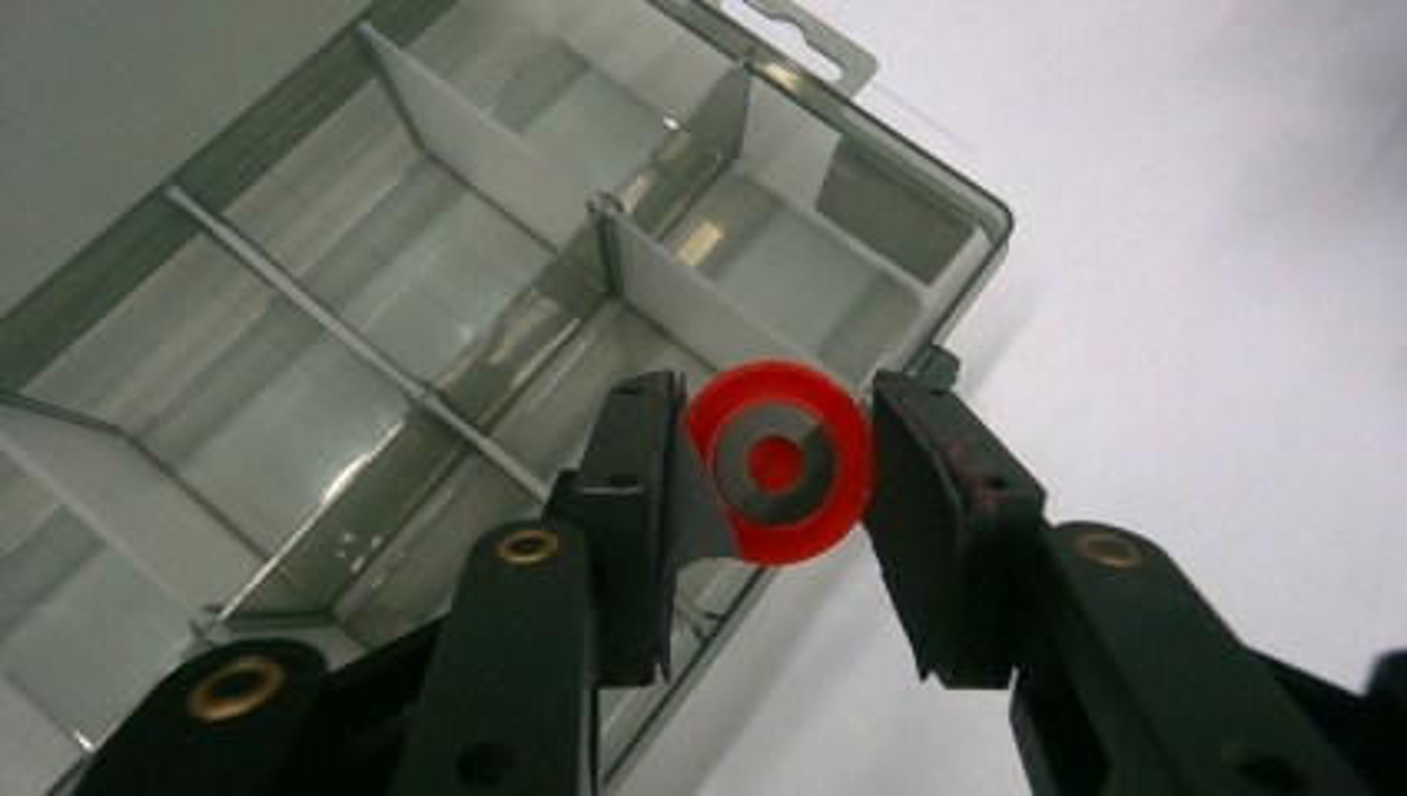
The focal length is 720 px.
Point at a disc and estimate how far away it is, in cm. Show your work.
Pixel: (778, 429)
Opposite edges: (752, 365), (829, 548)
Span in the image = sqrt((829 - 752)**2 + (548 - 365)**2) = 199 px
Physical span ~ 2.4 cm
Depth = focal length * physical span / span in the image = 720 * 2.4 / 199 = 8.7 cm
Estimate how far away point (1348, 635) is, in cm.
16.5
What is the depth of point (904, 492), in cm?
8.3
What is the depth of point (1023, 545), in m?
0.070
